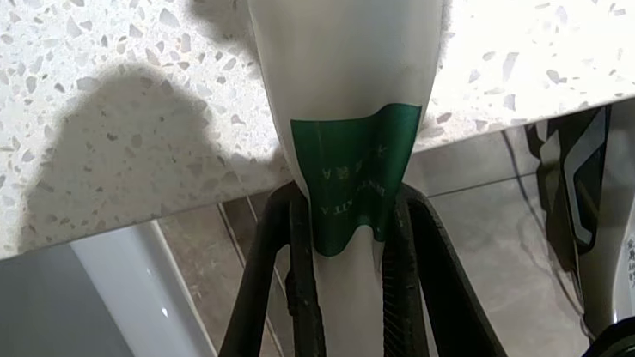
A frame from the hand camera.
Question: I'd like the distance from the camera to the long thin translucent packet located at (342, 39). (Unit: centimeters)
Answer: about 10.2 cm

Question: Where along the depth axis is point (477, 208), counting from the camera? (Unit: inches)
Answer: about 43.5 in

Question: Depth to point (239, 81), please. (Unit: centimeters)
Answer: about 15.8 cm

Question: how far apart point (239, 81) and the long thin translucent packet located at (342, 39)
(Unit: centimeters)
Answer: about 6.2 cm

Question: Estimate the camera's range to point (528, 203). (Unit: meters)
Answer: about 1.086 m

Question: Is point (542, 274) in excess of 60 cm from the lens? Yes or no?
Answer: yes

